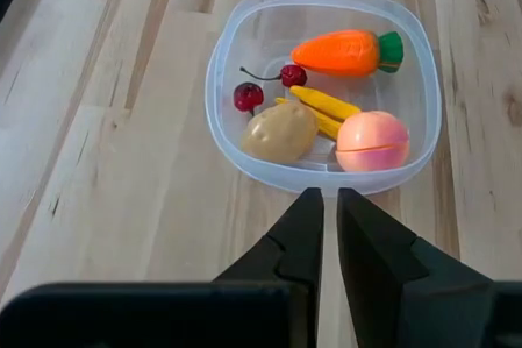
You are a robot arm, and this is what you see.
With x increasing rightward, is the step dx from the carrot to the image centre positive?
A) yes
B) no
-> B) no
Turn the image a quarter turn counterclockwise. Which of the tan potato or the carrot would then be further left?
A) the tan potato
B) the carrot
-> B) the carrot
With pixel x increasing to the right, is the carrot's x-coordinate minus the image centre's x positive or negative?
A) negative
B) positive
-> B) positive
